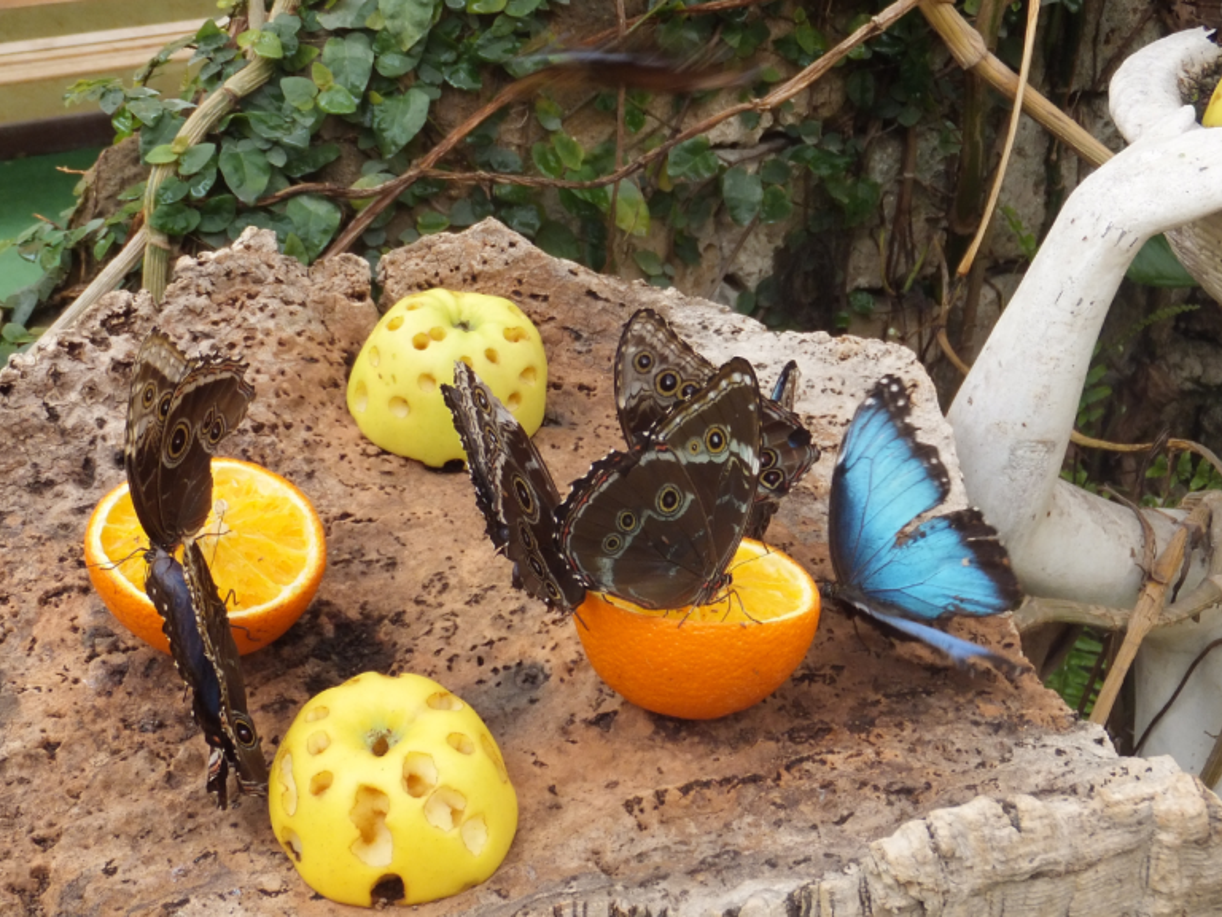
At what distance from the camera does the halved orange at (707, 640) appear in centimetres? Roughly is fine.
51 centimetres
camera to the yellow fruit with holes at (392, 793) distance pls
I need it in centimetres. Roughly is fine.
48 centimetres
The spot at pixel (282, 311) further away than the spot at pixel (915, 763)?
yes
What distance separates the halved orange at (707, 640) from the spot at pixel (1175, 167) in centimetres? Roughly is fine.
25 centimetres
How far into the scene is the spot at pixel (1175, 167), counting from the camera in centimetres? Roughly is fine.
58 centimetres
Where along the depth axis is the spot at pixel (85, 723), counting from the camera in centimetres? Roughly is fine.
55 centimetres
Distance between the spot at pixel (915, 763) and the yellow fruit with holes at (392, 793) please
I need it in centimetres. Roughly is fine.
17 centimetres
